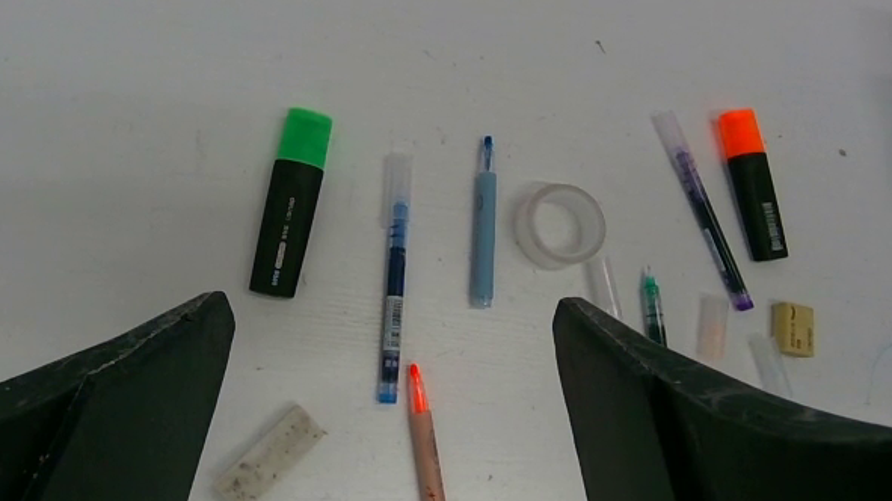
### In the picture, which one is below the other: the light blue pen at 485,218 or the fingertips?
In the picture, the fingertips are below the light blue pen at 485,218.

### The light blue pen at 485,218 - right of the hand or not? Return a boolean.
True

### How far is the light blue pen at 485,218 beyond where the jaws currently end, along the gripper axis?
152 millimeters from the fingertips.

